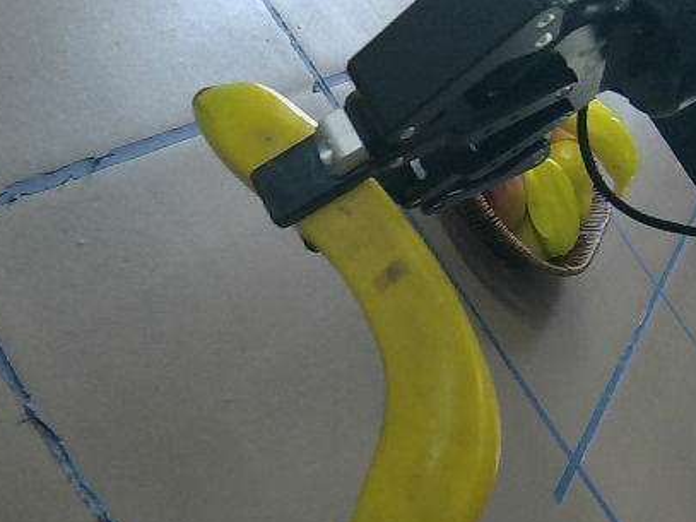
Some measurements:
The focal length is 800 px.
Between the surface at 55,79 and the surface at 373,206, which is further from where the shot was taken? Tell me briefly.
The surface at 55,79 lies farther out.
Tell me the distance from the viewpoint to the surface at 474,480. Roughly is fine. Tell me briefly.
About 25 cm from the camera.
i need the depth for the surface at 93,158
Roughly is fine. Tell me briefly.
Its depth is about 47 cm.
